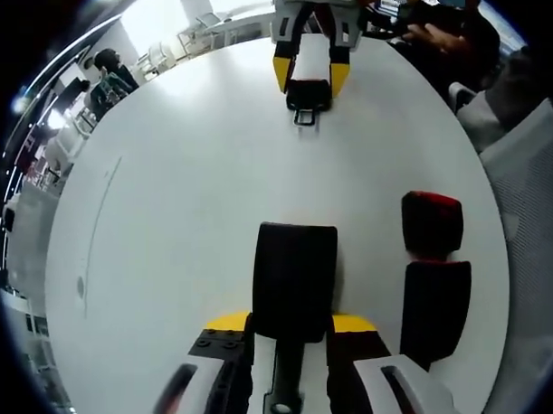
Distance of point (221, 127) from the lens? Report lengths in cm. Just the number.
21.1
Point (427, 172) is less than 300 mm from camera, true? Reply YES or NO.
YES
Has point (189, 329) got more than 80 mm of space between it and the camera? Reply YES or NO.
YES
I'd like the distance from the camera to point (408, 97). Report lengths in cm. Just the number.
19.3
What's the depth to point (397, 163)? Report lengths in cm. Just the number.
15.4
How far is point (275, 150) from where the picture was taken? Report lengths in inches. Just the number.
7.1
